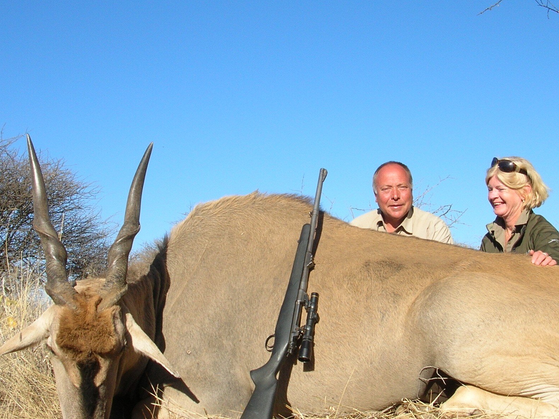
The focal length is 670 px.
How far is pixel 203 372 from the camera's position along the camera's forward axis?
429cm

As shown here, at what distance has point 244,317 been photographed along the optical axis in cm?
432

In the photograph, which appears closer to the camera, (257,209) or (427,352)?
(427,352)

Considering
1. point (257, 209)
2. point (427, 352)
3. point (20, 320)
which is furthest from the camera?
point (20, 320)

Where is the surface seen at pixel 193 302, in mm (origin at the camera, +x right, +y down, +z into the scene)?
(-558, 610, 4470)

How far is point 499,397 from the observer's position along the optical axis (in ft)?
12.0

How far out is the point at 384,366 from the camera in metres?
3.93

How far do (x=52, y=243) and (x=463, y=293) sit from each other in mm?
2388

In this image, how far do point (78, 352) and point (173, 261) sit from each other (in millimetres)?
1198

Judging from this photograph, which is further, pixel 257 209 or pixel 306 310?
pixel 257 209

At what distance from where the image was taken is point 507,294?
12.5ft

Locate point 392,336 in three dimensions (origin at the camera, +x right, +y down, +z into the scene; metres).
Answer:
(0.67, 0.75, 3.94)

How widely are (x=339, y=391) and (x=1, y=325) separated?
3713 mm

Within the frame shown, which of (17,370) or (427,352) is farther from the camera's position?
(17,370)

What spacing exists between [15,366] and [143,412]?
5.16 ft

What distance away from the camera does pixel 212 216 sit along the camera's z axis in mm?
4912

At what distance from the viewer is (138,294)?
14.3ft

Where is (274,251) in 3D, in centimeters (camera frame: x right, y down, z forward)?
(-3, 29, 456)

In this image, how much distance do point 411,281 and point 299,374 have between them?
2.87ft

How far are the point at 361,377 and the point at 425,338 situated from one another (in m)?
0.45

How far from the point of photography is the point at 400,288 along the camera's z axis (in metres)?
4.06

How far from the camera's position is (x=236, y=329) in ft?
14.1

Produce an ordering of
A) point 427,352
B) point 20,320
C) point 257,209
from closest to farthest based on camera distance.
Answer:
1. point 427,352
2. point 257,209
3. point 20,320
